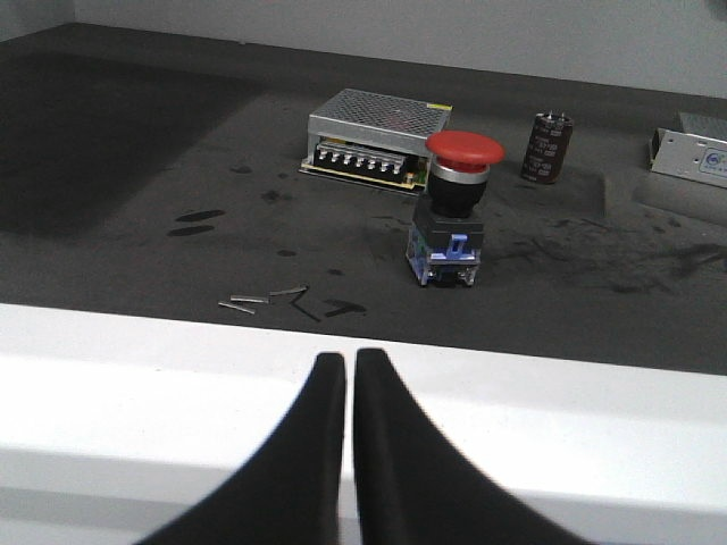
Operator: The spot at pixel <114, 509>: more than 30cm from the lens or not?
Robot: No
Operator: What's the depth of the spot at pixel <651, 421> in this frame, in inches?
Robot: 7.8in
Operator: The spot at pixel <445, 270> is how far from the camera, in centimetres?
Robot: 29.9cm
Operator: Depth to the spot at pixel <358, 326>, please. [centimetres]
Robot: 26.4cm
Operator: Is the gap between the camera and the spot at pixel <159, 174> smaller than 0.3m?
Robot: No
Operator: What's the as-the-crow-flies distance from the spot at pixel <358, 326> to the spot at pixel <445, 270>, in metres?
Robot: 0.063m
